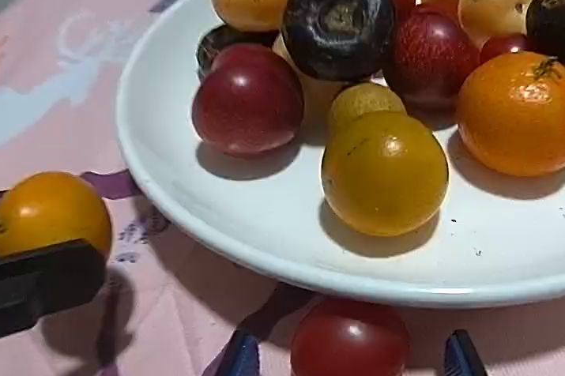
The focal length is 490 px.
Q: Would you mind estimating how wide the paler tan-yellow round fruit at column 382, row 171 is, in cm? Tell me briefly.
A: Close to 3.7 centimetres.
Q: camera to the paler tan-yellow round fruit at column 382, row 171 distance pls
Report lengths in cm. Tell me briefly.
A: Around 13.4 centimetres.
